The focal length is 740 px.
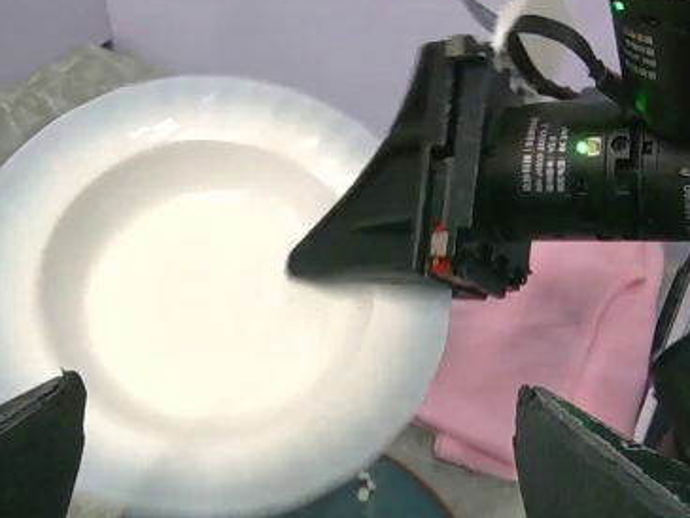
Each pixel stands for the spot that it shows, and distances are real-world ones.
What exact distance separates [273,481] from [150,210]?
0.482 feet

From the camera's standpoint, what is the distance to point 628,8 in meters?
0.218

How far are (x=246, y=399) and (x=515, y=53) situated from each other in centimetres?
18.2

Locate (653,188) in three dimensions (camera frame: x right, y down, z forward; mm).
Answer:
(109, -25, 266)

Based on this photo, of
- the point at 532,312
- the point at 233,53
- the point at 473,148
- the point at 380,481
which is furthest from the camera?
the point at 233,53

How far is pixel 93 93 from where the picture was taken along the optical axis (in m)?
0.816

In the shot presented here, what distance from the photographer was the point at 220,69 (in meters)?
0.866

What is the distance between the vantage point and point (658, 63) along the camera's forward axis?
0.739 feet

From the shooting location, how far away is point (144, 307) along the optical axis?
333 millimetres

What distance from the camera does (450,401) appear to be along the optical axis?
0.509 metres

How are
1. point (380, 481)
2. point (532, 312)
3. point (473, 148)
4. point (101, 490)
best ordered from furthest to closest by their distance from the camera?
point (532, 312)
point (380, 481)
point (473, 148)
point (101, 490)

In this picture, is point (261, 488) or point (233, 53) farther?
point (233, 53)

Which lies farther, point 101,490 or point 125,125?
point 125,125

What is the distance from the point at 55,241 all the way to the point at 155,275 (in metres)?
0.047

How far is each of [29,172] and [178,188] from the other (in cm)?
6.7

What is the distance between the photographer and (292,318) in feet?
1.101

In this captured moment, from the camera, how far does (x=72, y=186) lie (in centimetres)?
32.7

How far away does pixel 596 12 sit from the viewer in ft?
2.032

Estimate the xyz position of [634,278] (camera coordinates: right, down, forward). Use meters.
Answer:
(0.235, 0.017, 0.607)

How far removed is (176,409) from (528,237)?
16.2cm

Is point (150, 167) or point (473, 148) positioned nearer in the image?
point (473, 148)

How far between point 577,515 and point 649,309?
1.736 feet

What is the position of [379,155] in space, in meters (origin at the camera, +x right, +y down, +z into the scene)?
(0.014, -0.044, 0.323)
